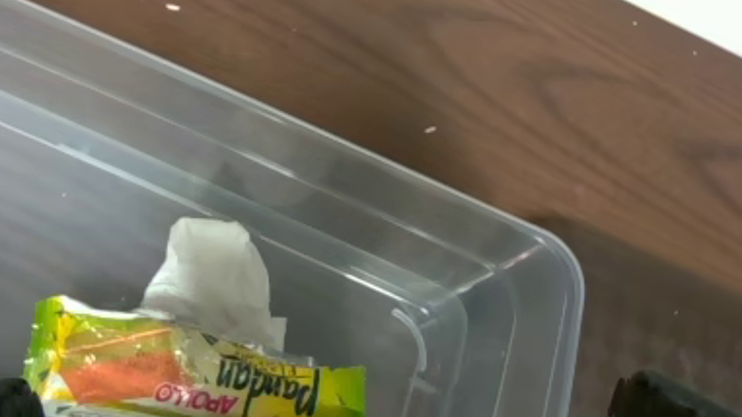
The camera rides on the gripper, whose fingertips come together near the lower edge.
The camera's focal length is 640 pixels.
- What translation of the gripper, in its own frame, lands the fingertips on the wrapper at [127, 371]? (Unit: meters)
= left 0.077, down 0.102, forward 0.120
